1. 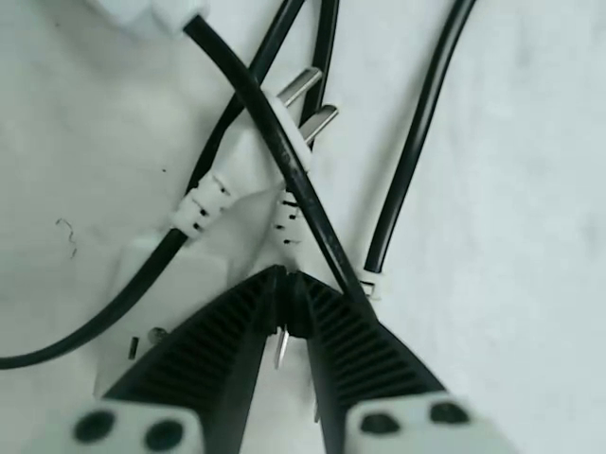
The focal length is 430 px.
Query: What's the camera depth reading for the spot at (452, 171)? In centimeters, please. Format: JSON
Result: {"answer_cm": 12.7}
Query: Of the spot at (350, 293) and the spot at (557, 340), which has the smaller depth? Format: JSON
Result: {"answer": "spot at (350, 293)"}
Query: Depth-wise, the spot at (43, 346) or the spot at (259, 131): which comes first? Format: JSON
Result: {"answer": "spot at (259, 131)"}
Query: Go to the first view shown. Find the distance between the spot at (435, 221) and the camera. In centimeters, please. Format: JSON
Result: {"answer_cm": 13.0}
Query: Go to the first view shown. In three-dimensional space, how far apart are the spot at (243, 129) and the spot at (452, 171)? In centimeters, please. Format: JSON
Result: {"answer_cm": 6.3}
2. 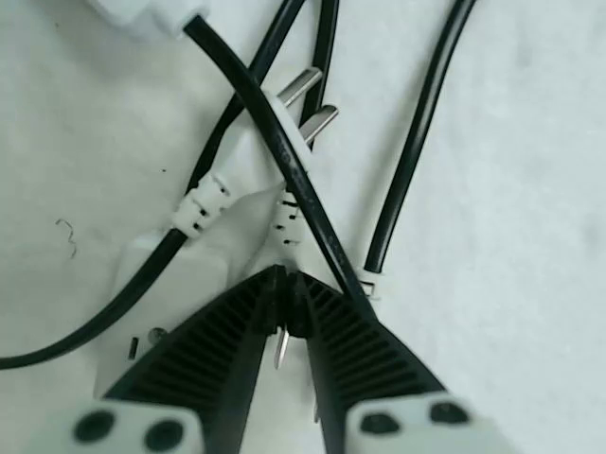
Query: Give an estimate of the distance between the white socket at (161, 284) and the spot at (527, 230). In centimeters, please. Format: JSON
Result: {"answer_cm": 10.9}
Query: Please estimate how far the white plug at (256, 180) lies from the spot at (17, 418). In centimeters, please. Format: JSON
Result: {"answer_cm": 11.3}
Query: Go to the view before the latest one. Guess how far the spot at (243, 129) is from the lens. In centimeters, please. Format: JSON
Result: {"answer_cm": 11.0}
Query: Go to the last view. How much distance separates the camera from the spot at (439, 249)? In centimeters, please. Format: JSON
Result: {"answer_cm": 13.1}
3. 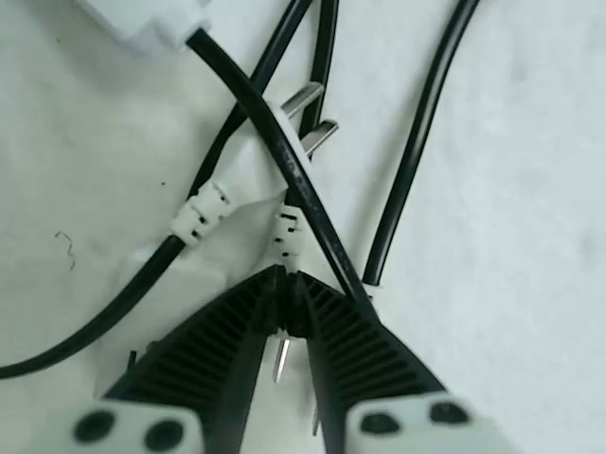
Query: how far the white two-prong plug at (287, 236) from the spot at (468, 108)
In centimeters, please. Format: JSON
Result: {"answer_cm": 6.5}
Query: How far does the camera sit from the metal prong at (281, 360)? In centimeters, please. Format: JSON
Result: {"answer_cm": 13.4}
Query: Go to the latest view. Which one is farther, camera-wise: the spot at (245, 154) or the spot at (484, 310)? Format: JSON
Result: {"answer": "spot at (484, 310)"}
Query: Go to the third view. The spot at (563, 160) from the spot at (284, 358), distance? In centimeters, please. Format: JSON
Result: {"answer_cm": 10.4}
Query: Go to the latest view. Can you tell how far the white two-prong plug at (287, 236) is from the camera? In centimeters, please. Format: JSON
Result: {"answer_cm": 12.7}
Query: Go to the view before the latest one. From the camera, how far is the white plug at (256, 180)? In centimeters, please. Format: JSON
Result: {"answer_cm": 11.2}
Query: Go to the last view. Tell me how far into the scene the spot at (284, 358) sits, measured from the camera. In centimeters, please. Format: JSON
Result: {"answer_cm": 13.5}
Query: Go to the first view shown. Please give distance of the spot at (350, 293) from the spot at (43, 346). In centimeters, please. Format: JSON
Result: {"answer_cm": 9.8}
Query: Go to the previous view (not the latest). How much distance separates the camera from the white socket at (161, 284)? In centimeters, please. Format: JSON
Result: {"answer_cm": 11.6}
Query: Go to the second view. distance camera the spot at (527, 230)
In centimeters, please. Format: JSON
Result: {"answer_cm": 13.1}
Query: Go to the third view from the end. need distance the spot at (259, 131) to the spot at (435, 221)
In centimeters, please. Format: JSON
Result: {"answer_cm": 6.1}
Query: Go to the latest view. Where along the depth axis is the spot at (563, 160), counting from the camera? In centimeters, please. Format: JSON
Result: {"answer_cm": 12.9}
